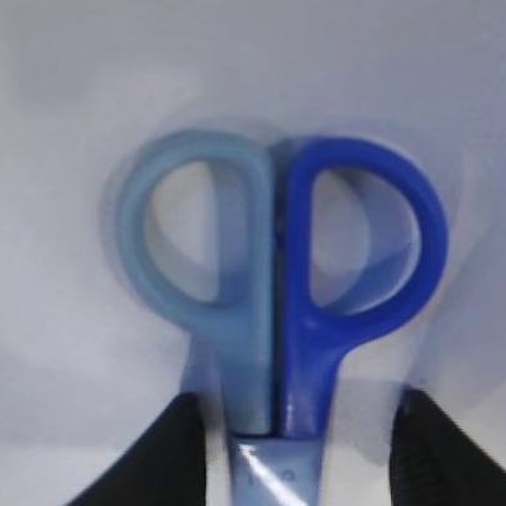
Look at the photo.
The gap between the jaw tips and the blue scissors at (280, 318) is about 25 millimeters.
